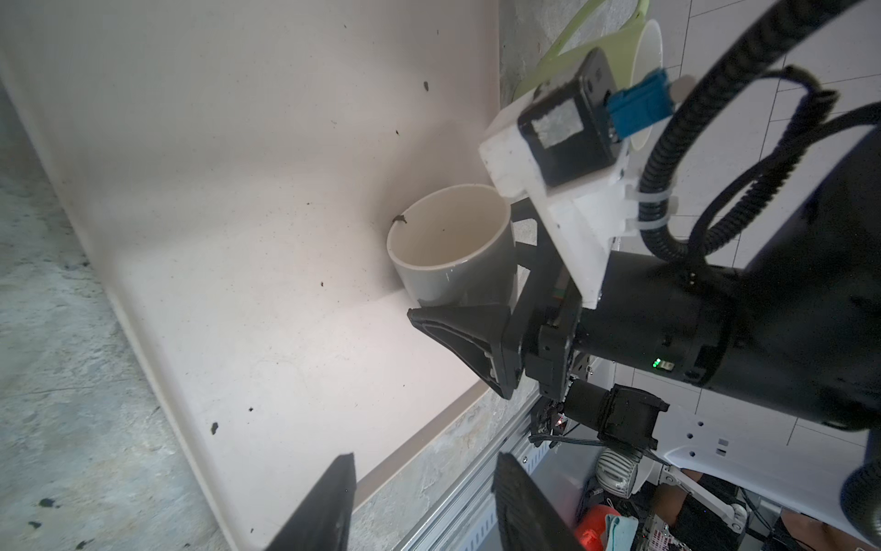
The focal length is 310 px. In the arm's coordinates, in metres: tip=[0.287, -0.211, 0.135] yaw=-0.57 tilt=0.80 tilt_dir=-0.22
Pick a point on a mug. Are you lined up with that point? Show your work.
Mug: at (472, 270)
Where the gripper would land if lowered straight down: (276, 352)
Gap right in the image ≈ 0.083 m
Gap up in the image ≈ 0.044 m
Image right, in the arm's axes = (cos(yaw), sin(yaw)) = (cos(-0.57), sin(-0.57)) = (0.842, -0.540)
Image up, in the arm's axes = (-sin(yaw), cos(yaw)) = (0.540, 0.842)
Move = gap right × image right + gap up × image up = 0.083 × (0.842, -0.540) + 0.044 × (0.540, 0.842) = (0.094, -0.008) m
Goal = tip + move = (0.287, -0.211) + (0.094, -0.008) = (0.381, -0.219) m
Distance to move = √(0.094² + (-0.008)²) = 0.094 m
Lined up (within 0.02 m)? 0.094 ≥ 0.02, so no
